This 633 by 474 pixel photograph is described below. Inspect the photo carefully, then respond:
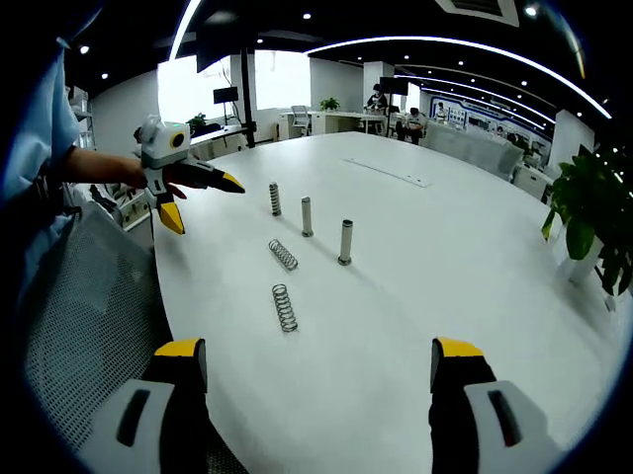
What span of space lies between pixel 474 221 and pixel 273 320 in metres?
0.413

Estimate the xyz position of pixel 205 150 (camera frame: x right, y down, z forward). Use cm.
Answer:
(-177.5, -145.7, 264.0)

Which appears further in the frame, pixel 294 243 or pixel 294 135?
pixel 294 135

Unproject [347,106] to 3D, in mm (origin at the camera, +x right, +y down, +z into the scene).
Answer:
(806, -4067, 5112)

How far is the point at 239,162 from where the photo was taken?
0.657 meters

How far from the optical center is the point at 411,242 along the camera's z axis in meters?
0.292

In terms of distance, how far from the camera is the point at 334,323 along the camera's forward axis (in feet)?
0.633

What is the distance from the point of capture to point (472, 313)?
0.186 m

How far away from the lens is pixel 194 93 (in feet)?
9.050

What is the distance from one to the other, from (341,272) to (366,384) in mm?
135

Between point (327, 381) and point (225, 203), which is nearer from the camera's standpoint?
point (327, 381)

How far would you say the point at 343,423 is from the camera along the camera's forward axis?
116 millimetres

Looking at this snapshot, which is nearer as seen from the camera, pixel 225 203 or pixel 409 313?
pixel 409 313

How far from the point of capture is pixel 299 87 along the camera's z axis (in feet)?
13.303

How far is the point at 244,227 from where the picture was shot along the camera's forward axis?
327 millimetres

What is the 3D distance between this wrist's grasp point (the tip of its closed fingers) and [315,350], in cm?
5.6

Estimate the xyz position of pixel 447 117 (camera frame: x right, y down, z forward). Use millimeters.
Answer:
(4050, -4068, 4797)

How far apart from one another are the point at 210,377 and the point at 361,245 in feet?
0.806

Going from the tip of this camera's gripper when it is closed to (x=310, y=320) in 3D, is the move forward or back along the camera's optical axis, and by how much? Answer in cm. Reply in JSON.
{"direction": "forward", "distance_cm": 7.0}

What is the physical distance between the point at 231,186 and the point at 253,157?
44.6cm

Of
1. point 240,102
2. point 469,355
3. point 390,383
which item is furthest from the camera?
point 240,102

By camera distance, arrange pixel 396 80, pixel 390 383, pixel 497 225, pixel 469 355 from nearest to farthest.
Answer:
pixel 469 355, pixel 390 383, pixel 497 225, pixel 396 80

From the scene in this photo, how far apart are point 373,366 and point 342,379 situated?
29mm

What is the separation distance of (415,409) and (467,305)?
0.139 meters

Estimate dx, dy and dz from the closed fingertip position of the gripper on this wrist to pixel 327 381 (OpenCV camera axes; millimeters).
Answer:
(2, 52, 21)

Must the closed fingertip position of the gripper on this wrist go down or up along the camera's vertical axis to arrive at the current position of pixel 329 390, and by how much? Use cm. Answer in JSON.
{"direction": "down", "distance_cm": 5.7}

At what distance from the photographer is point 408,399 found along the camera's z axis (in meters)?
0.126
